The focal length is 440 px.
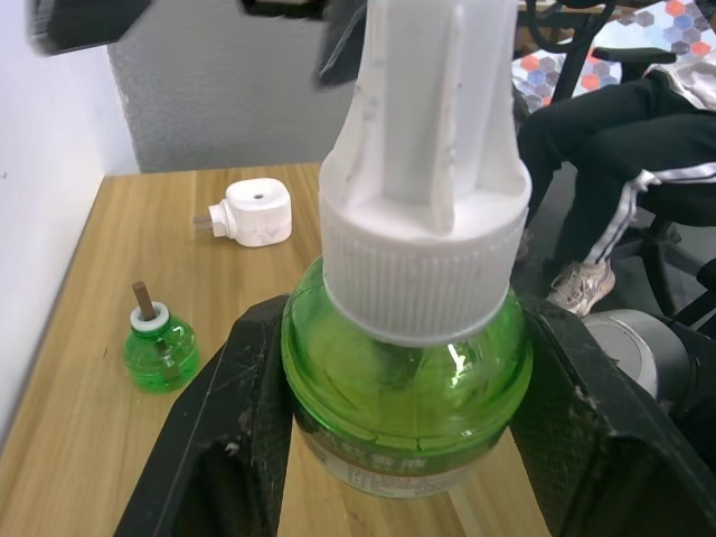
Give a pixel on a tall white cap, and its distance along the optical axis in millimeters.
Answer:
(420, 190), 56 millimeters

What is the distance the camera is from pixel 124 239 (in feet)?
1.294

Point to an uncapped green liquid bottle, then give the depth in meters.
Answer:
(159, 348), 0.246 meters

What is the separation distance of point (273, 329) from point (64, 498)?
228 millimetres

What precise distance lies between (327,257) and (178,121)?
63.7 cm

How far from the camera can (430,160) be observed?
55 millimetres

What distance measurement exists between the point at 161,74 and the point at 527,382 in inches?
25.00

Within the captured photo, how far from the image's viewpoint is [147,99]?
23.13 inches

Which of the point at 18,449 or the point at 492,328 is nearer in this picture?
the point at 492,328

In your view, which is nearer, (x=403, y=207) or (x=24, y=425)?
(x=403, y=207)

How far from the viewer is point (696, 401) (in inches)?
10.98

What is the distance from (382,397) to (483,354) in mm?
16

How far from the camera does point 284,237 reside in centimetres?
40.1

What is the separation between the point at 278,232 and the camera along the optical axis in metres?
0.391

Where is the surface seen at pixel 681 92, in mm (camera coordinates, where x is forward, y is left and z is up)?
(916, -689, 367)

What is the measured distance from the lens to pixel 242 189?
39.0 cm

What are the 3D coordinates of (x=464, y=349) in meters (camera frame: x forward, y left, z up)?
(0.063, -0.016, -0.012)

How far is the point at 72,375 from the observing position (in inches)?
10.93
